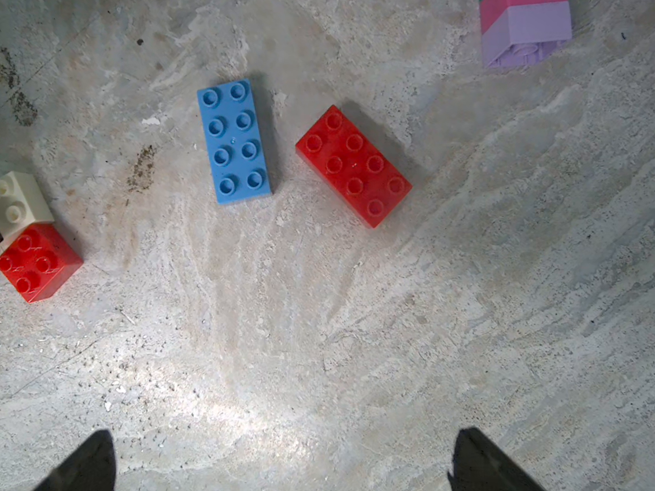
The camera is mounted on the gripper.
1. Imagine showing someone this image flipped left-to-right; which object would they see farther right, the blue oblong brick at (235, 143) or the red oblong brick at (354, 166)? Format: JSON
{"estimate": "the blue oblong brick"}
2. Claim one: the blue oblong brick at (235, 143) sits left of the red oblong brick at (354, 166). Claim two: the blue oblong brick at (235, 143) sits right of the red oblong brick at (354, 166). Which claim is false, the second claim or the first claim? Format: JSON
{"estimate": "the second claim"}
